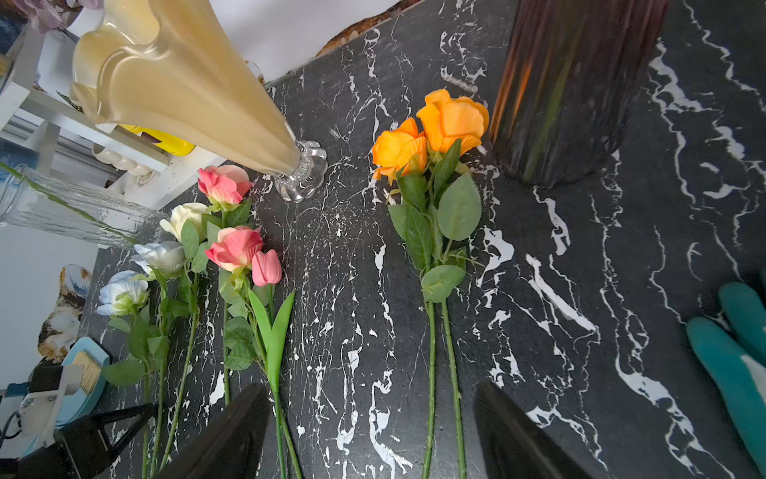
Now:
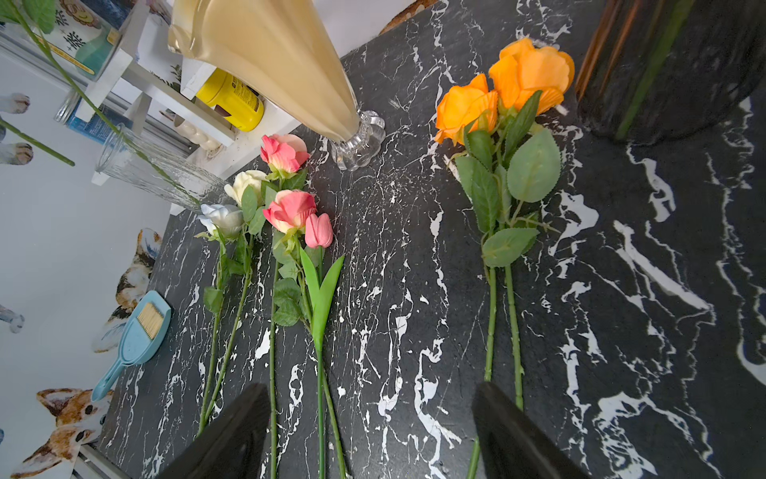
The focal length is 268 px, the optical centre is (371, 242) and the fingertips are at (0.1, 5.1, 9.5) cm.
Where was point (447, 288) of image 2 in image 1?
[393, 321]
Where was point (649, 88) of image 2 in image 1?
[545, 138]
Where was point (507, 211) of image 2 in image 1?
[439, 248]
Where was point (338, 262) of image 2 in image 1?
[289, 299]
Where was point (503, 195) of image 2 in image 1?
[435, 233]
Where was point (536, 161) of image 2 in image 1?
[461, 202]
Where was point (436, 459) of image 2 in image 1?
out of view
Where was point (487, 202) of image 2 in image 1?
[421, 242]
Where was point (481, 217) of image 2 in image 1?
[416, 257]
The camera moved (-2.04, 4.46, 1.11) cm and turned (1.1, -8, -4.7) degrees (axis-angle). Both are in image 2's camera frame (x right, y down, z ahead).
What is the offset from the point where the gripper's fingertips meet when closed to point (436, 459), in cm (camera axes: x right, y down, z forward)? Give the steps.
Match in image 1: out of view, so can't triangulate
Depth ≈ 23.5 cm
Right of the camera ≈ 5.7 cm
Down from the camera ≈ 17.7 cm
Offset = (right, down, depth) − fingertips = (5.7, 17.7, 23.5) − (0.1, 5.1, 9.5) = (5.6, 12.6, 14.0) cm
Between the fingers? no
